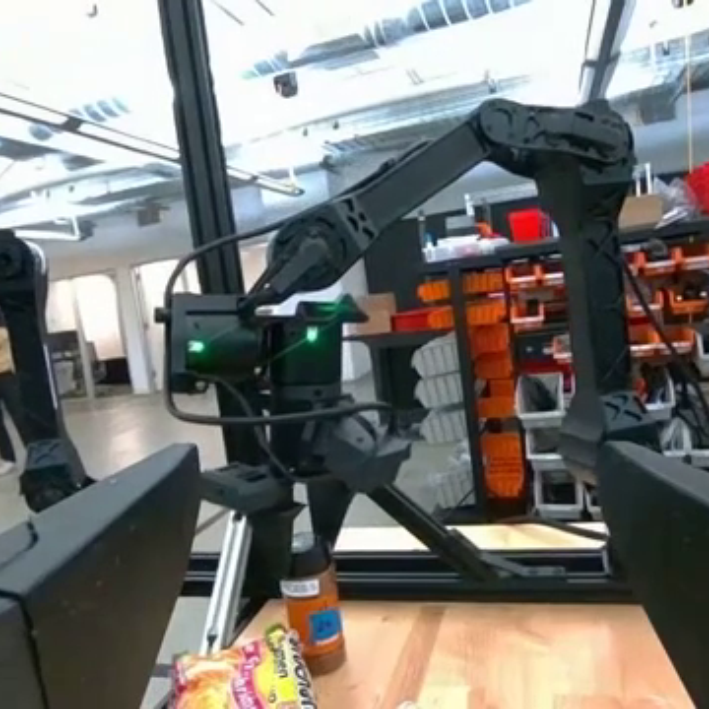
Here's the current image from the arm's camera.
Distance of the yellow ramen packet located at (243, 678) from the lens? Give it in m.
0.440 meters.
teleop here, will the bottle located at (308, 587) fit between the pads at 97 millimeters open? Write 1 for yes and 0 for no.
1
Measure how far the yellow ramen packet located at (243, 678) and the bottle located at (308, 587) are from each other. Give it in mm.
95 millimeters.
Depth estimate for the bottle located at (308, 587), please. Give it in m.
0.518 meters.
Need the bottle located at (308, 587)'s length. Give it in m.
0.113 meters.
